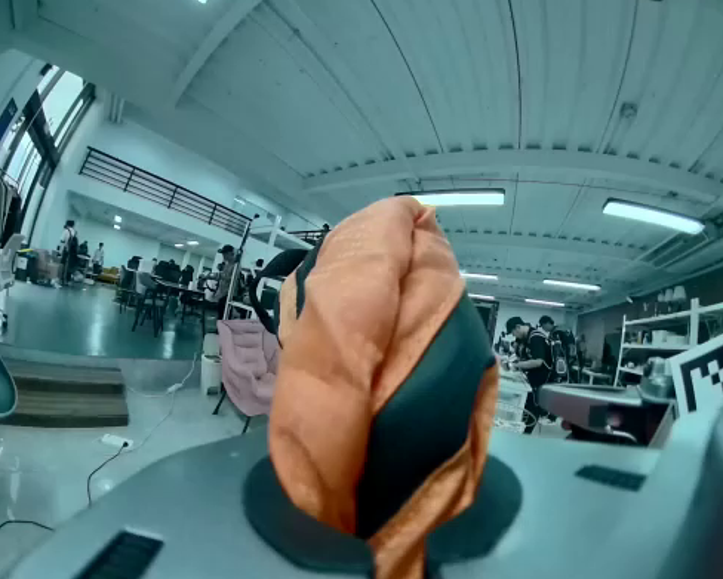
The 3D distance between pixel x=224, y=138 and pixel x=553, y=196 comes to 3.79 m.
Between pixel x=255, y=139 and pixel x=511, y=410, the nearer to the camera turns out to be pixel x=511, y=410.
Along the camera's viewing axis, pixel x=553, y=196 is 2.00 m out.
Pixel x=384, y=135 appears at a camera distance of 1.94 m.
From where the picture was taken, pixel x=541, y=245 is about 2.94 m away.
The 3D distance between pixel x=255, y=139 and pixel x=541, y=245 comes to 4.32 m.
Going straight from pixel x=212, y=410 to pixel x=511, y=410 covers 2.82 m.
